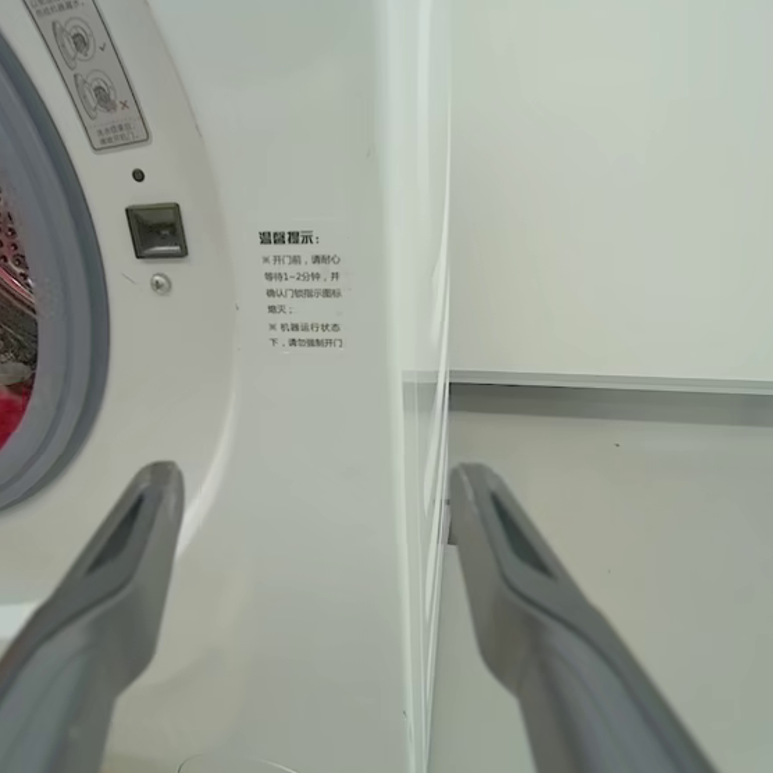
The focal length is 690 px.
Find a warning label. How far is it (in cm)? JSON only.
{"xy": [298, 256], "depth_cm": 22.7}
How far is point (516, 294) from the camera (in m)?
0.81
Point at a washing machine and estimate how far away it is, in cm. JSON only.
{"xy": [70, 134], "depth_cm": 23.9}
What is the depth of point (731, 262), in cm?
73.3
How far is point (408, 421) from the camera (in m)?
0.27
